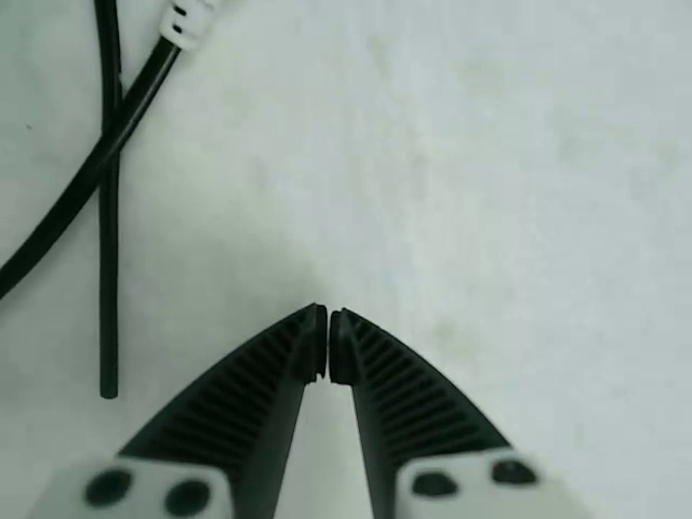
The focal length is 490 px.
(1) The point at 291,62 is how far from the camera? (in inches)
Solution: 5.1 in
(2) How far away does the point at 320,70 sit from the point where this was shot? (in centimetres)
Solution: 13.0 cm
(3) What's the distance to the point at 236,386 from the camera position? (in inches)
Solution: 3.8 in
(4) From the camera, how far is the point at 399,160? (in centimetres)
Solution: 13.3 cm
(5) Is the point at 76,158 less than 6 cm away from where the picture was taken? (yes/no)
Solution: No
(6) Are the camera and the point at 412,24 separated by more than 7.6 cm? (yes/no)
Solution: Yes
